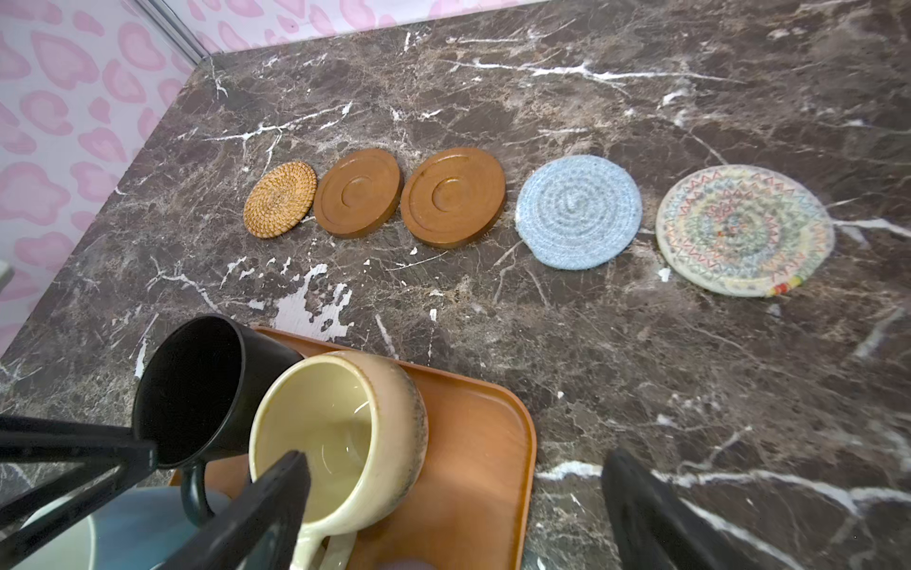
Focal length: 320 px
(1) For the hand to aim right at the beige knitted coaster @ (x=745, y=230), up or down according to its camera?
Solution: up
(2) For the hand to aim right at the blue knitted coaster @ (x=578, y=213), up or down according to its camera?
Solution: up
(3) In the wrist-mounted camera's picture, how far above or below the tool's aim does the wooden coaster @ (x=357, y=194) appear? (Unit: m) Roughly is fine. Just the number. Positive means up.
Solution: 0.01
(4) Which is closer to the gripper's jaws: the rattan coaster @ (x=280, y=199), or the orange-brown tray @ (x=473, y=444)?
Solution: orange-brown tray
